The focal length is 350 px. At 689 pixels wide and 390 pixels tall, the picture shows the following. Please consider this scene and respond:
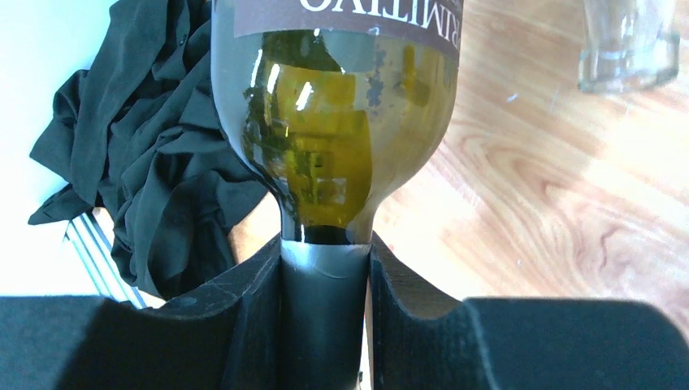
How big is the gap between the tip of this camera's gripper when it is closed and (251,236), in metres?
0.208

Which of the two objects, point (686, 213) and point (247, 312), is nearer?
point (247, 312)

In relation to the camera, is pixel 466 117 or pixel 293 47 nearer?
pixel 293 47

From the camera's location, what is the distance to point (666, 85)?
17.7 centimetres

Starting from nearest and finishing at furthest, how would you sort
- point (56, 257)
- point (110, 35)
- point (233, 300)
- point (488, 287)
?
point (233, 300), point (488, 287), point (110, 35), point (56, 257)

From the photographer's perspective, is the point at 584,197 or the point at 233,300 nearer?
the point at 233,300

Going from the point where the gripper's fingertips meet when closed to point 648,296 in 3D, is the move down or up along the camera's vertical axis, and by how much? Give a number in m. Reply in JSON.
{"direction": "down", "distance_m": 0.034}

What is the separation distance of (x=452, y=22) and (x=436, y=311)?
0.072 meters

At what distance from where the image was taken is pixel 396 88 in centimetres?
8.4

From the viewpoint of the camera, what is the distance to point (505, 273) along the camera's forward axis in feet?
0.711

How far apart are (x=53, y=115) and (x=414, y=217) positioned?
47.8cm

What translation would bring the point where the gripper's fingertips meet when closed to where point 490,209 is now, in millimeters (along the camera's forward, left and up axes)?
(73, -101, 9)

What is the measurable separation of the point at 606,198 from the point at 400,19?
0.177 meters

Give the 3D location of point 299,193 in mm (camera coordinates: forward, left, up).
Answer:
(96, 11, 0)

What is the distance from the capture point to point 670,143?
0.176 metres

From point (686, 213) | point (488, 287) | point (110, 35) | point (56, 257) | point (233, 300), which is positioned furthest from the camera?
point (56, 257)

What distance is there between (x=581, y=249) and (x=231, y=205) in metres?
0.274

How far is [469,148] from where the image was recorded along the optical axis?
23.0 centimetres

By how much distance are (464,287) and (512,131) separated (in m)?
0.105

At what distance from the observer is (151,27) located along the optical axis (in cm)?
36.8

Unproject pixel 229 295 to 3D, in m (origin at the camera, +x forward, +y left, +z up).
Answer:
(0.079, 0.025, -0.023)

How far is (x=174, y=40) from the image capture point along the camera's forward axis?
370 millimetres

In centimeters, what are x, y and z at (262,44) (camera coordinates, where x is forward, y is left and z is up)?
(8.3, 1.9, 3.5)

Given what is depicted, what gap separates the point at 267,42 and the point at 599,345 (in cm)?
8.2

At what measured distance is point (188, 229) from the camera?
1.006ft

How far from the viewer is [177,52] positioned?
35.5cm

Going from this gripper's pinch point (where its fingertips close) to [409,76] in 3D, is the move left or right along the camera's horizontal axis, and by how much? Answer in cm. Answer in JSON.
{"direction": "right", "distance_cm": 2.3}
